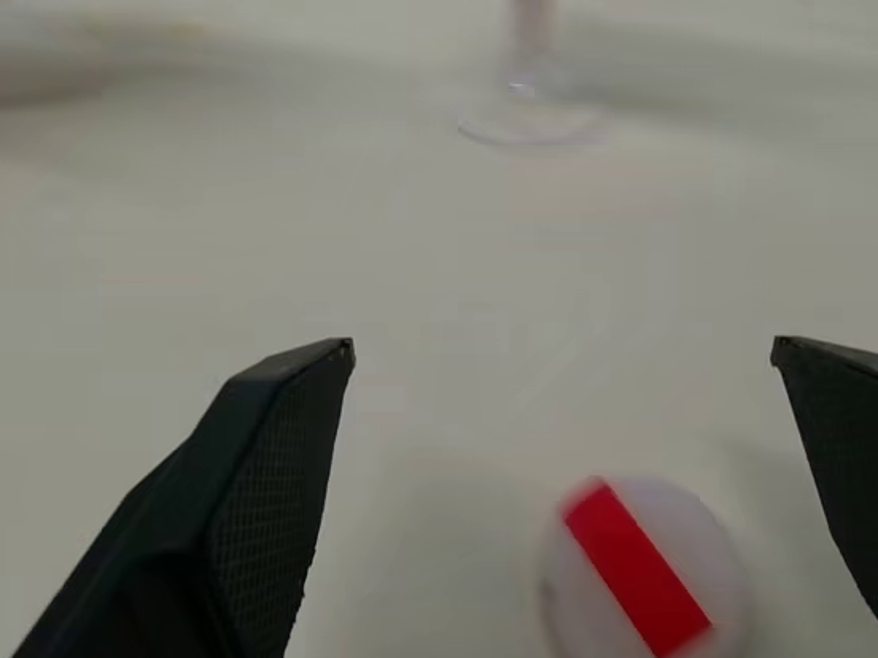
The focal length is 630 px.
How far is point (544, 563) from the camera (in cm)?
12.0
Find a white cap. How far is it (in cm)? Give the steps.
Pixel: (640, 574)
Opposite edges: (541, 577), (745, 577)
Apparent size = 745 − 541 = 204 px
Physical size ≈ 3.8 cm
Distance from the camera = focal length × physical size / apparent size = 630 × 3.8 / 204 = 11.7 cm
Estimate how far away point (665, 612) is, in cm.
11.0
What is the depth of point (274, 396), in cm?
7.2
